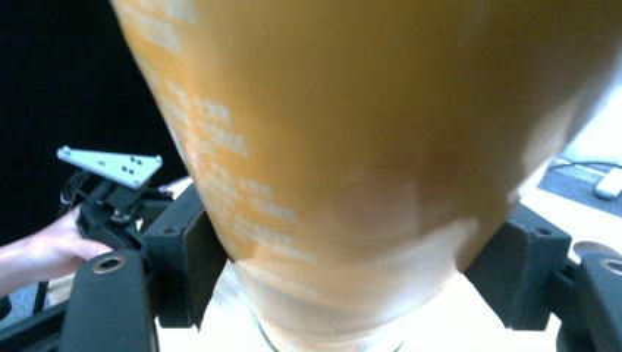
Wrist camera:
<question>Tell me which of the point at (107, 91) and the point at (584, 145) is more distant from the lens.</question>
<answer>The point at (584, 145)</answer>
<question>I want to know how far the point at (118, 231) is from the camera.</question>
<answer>31.6cm</answer>
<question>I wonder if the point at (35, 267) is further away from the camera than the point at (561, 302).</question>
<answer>Yes</answer>
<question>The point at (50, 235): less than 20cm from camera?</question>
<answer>No</answer>
